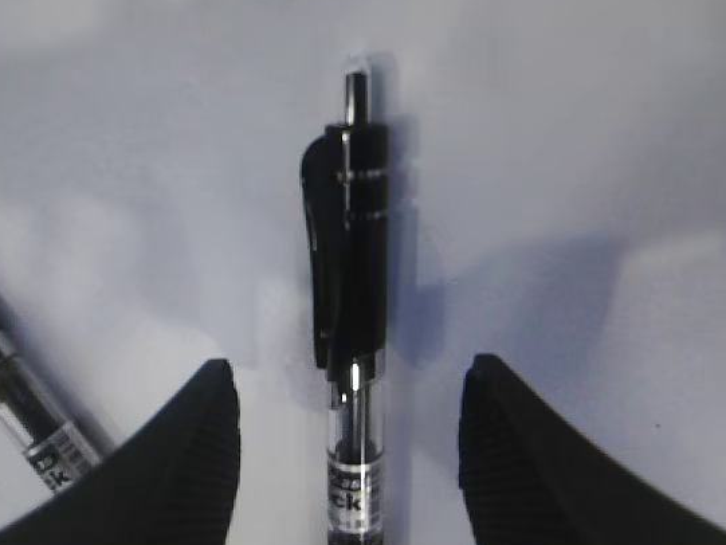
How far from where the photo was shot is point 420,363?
5.33 inches

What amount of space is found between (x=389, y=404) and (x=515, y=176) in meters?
0.054

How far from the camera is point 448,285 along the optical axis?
5.10 inches

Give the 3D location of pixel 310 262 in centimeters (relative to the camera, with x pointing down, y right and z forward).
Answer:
(-0.2, -1.0, 13.0)

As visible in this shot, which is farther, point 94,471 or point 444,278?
point 444,278

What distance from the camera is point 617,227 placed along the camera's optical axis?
4.85 inches

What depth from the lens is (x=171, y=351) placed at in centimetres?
13.9

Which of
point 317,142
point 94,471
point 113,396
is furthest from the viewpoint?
point 113,396

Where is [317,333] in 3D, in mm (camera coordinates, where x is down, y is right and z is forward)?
(12, -9, 127)

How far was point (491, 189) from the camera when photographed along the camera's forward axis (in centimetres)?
12.3

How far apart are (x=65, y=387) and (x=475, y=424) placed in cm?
8.9

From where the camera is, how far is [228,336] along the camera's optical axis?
0.137 metres

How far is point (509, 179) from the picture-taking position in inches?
4.82

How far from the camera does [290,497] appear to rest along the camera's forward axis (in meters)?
0.148

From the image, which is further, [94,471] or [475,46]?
[475,46]

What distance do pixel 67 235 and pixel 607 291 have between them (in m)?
0.107

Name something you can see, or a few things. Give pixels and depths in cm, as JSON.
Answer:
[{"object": "pen", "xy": [353, 342], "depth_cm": 12.5}]

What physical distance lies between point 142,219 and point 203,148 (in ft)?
0.064
